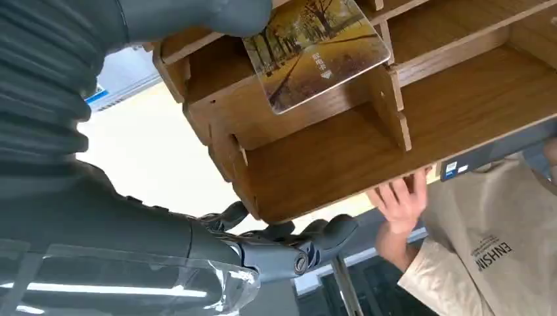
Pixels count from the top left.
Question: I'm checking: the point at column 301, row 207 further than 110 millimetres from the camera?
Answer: Yes.

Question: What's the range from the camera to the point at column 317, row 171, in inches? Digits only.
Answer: 7.0

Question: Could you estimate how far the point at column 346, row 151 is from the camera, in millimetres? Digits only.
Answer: 180

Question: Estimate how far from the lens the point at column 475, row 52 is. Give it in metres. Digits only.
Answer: 0.190

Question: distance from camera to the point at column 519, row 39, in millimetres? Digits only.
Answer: 182

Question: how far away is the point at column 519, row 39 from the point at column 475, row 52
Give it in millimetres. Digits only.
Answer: 24

